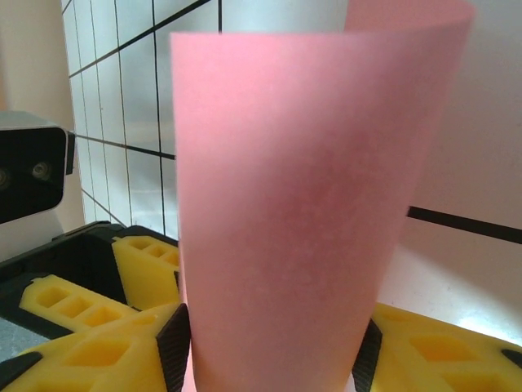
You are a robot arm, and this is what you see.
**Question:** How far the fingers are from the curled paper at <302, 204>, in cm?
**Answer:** approx. 5.5 cm

